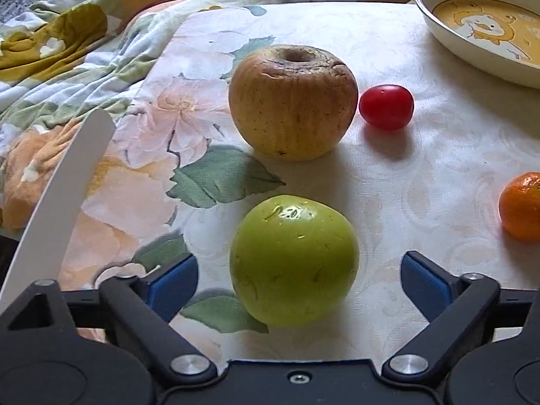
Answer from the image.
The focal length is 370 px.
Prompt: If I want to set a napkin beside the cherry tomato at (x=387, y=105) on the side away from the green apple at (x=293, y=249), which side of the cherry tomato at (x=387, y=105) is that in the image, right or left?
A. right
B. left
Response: A. right

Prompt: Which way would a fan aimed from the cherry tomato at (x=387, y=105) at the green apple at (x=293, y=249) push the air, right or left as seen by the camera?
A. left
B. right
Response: A. left

